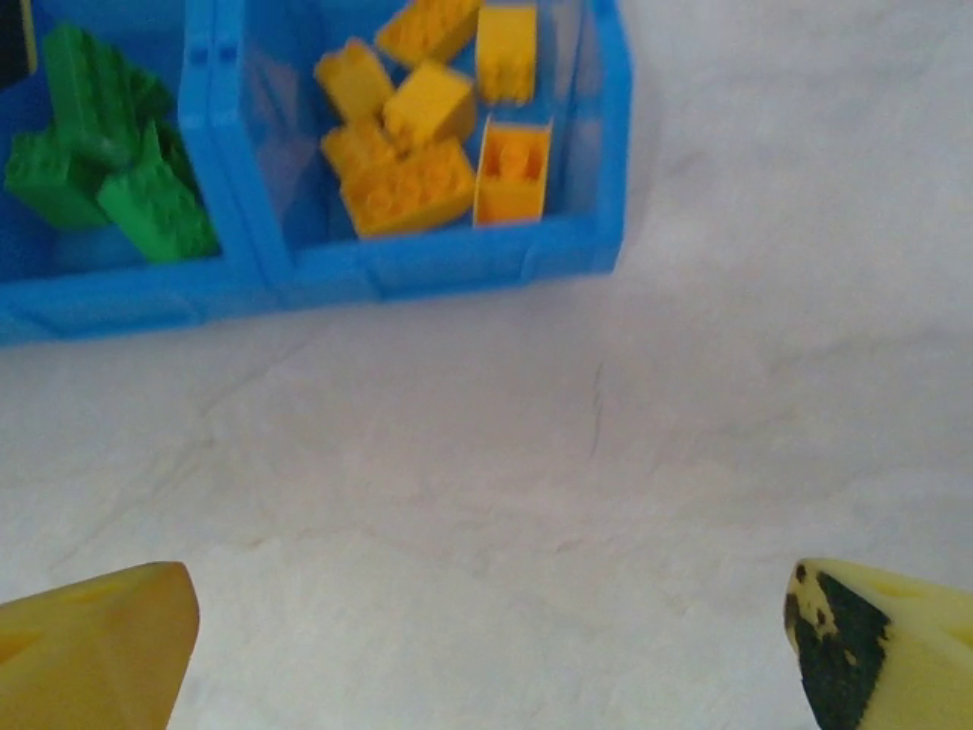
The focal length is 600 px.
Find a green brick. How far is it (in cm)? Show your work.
Location: (88, 84)
Endpoints: (53, 102), (129, 89)
Size in the image = sqrt((129 - 53)**2 + (102 - 89)**2) = 77 px
Actual size ~ 3.7 cm
Distance from the camera = focal length * actual size / size in the image = 600 * 3.7 / 77 = 28.8 cm
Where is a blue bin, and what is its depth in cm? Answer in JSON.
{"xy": [268, 117], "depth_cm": 24.0}
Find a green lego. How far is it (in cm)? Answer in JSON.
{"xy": [52, 181], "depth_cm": 29.1}
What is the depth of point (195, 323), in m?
0.283
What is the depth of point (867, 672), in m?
0.075
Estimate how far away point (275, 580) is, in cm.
26.4
